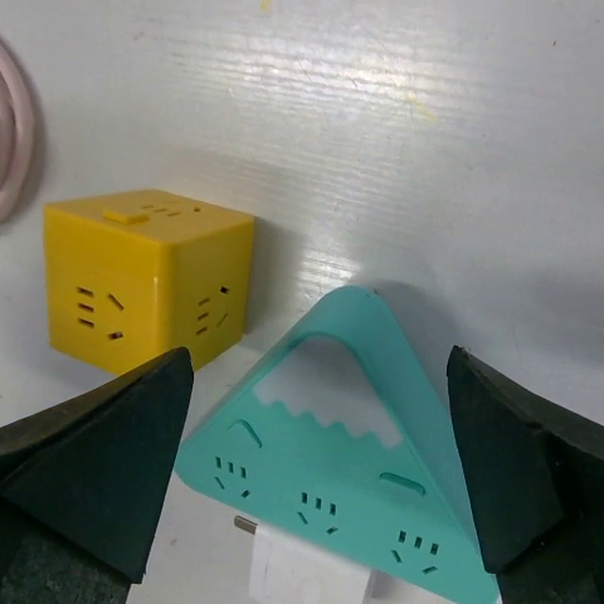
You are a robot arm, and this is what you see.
Q: From the wrist camera's view, on which side of the gripper, left or right, could another object sit without sharing the yellow cube at pixel (146, 267)'s side?
A: right
Q: Looking from the camera, on which side of the teal triangular socket strip would you find the yellow cube at pixel (146, 267), left or right?
A: left
